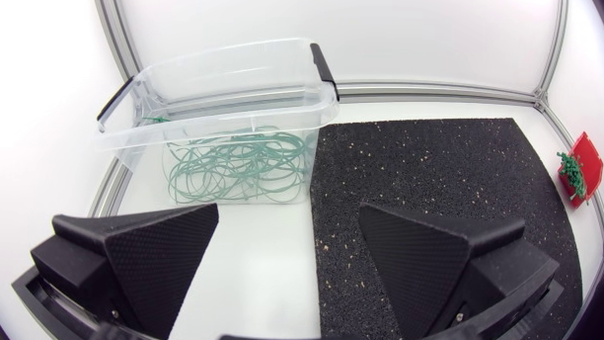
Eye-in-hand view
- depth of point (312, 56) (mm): 231
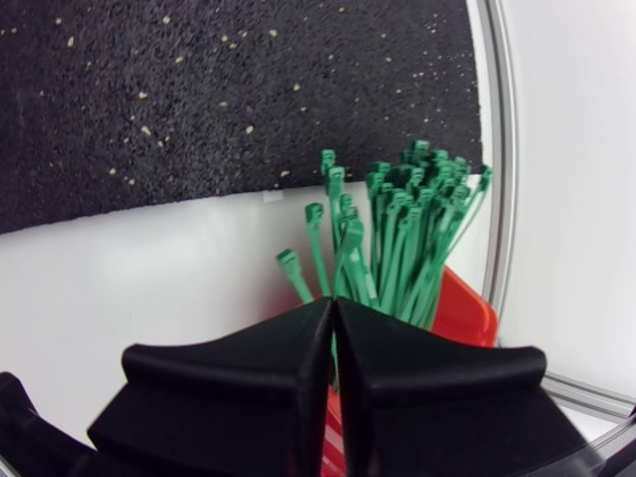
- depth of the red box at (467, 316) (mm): 210
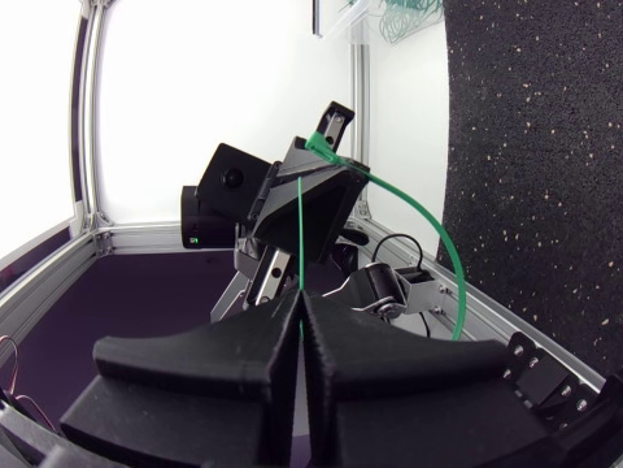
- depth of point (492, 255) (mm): 362
